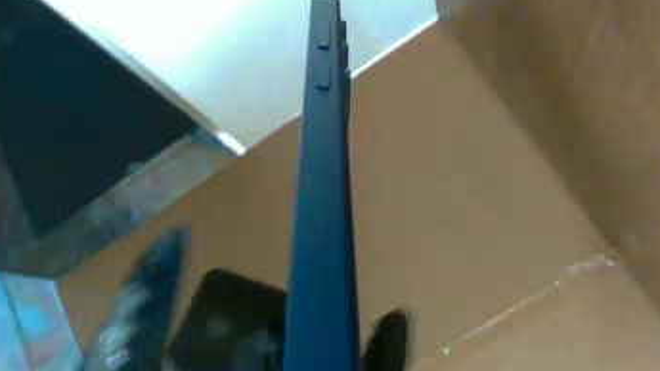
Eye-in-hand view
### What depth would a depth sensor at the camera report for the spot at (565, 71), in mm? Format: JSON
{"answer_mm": 598}

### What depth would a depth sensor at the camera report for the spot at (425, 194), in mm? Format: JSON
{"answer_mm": 886}

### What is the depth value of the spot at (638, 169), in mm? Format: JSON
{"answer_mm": 575}

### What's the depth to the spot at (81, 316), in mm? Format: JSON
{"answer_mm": 1022}

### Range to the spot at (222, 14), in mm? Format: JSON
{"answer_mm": 687}

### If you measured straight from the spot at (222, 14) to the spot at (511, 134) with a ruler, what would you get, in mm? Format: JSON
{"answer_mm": 431}

